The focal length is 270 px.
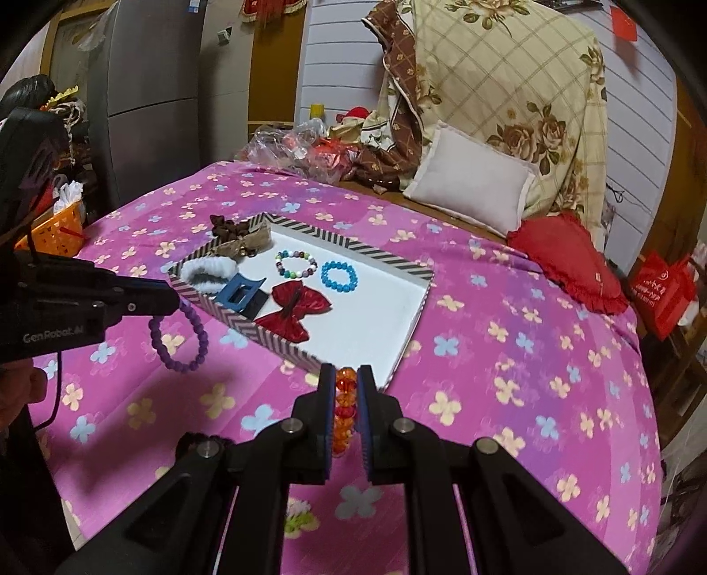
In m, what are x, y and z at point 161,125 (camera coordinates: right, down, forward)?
(-0.902, -0.891, 0.917)

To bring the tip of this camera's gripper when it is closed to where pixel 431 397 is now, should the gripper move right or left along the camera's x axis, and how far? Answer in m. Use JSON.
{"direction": "right", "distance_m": 0.098}

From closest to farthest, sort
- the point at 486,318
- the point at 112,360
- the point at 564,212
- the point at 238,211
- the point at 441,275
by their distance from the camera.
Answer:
the point at 112,360
the point at 486,318
the point at 441,275
the point at 238,211
the point at 564,212

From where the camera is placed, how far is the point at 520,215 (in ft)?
2.382

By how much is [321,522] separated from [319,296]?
26.3 centimetres

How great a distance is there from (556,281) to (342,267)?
524mm

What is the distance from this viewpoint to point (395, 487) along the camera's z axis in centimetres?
19.7

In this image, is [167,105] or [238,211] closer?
[238,211]

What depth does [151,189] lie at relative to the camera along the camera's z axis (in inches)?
42.27

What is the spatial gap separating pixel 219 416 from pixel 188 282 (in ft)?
0.608

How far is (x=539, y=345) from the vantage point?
1.135 ft

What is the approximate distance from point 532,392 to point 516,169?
2.777ft

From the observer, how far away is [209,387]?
252 mm

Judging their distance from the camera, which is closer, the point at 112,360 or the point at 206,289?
the point at 112,360

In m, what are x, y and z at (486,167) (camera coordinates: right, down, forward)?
(0.504, -0.468, 0.755)

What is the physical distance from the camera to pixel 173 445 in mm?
196

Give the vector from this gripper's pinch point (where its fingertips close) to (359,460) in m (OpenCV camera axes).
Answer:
(0.016, 0.107, 0.086)

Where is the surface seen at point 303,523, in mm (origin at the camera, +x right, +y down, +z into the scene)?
(-31, 180, 166)

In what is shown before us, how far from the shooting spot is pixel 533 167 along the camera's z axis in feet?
2.356

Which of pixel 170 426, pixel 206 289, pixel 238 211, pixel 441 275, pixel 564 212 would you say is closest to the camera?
pixel 170 426

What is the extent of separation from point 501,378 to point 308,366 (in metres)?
0.244

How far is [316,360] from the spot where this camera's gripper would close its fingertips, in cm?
13.1

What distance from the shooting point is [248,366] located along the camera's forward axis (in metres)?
0.279

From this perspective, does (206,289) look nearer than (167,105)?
Yes

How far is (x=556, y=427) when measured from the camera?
0.777 ft

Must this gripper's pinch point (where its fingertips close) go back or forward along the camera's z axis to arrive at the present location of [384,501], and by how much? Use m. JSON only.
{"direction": "forward", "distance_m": 0.057}

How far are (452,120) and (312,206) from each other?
699 millimetres
